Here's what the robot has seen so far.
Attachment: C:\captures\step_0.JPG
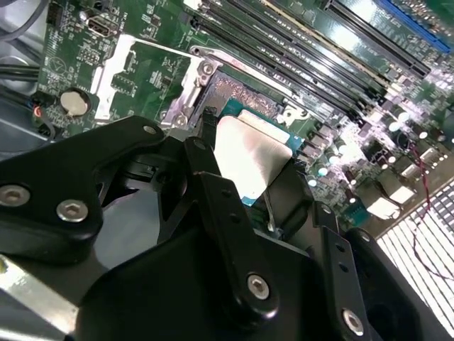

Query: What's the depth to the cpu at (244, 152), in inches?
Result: about 5.8 in
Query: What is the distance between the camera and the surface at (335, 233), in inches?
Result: about 3.9 in
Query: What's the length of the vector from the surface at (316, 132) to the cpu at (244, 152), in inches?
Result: about 4.2 in
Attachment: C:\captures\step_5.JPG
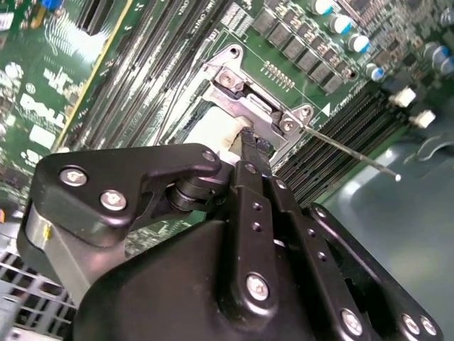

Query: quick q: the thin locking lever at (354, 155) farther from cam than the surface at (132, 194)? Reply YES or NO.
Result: YES
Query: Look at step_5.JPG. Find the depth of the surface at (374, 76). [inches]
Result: about 6.0 in
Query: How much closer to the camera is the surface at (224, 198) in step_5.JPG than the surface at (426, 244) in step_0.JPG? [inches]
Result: 3.7 in
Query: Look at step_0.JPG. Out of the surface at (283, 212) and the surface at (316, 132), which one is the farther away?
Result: the surface at (316, 132)
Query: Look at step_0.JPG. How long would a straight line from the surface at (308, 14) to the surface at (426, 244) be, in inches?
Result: about 7.4 in
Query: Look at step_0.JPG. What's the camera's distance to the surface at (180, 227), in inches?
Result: about 3.7 in
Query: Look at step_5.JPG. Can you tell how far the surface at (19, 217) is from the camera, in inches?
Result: about 8.2 in
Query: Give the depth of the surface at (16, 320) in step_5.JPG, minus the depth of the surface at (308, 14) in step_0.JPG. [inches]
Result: 1.4 in
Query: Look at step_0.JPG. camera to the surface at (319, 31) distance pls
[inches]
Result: about 7.3 in
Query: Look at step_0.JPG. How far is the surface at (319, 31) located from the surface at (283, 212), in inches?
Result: about 5.0 in
